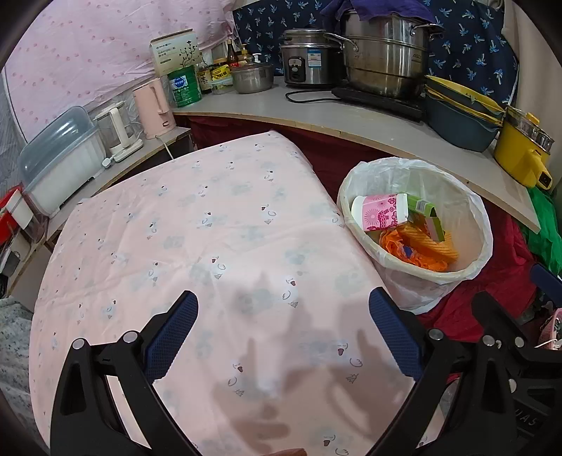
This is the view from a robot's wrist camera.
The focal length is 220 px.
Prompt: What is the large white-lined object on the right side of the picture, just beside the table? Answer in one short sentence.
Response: It is a trash bin lined with a plastic bag.

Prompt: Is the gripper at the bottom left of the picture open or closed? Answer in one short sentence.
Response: The gripper is open.

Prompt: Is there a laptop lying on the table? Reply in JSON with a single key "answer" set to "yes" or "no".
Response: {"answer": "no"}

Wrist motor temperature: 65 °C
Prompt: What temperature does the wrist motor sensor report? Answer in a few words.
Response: 65 °C

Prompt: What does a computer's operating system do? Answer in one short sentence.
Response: It manages the computer's hardware and lets other programs run on it.

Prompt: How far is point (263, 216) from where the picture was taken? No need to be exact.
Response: 30 cm

